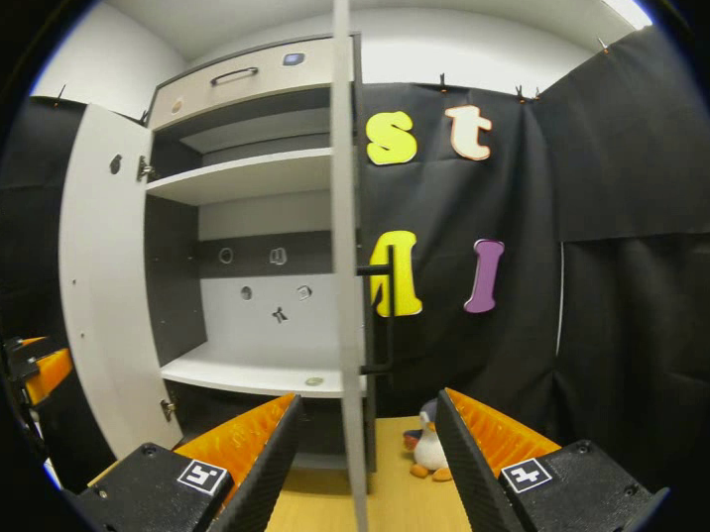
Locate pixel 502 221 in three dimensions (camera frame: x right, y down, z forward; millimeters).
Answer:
(516, -191, 959)

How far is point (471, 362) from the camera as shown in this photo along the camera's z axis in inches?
38.84

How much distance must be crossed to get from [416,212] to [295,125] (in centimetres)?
50.6

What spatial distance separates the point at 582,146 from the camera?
741mm

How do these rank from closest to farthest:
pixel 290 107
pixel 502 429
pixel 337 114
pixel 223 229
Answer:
pixel 502 429
pixel 337 114
pixel 290 107
pixel 223 229

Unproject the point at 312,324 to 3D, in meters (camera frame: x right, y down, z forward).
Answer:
(-0.107, 0.166, 0.746)

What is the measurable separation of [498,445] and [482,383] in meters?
1.09

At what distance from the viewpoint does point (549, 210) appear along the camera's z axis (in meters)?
0.93

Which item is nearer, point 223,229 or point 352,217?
point 352,217

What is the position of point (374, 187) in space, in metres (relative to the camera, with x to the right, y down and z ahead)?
(0.061, -0.292, 0.953)

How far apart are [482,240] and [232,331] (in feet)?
2.80

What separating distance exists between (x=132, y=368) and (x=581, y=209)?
4.584 ft

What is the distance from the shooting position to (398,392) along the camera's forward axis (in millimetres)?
992

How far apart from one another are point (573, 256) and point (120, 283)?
4.364ft

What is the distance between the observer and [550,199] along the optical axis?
3.057 feet

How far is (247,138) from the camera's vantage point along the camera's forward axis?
2.220 ft

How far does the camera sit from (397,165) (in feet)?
3.12

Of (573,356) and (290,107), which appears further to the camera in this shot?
(573,356)

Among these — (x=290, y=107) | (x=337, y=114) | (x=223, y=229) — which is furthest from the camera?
(x=223, y=229)

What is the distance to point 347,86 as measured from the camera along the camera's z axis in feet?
0.75

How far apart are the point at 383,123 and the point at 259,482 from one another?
3.608 ft

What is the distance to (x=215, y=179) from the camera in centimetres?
51.0

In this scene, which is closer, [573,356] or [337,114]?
[337,114]
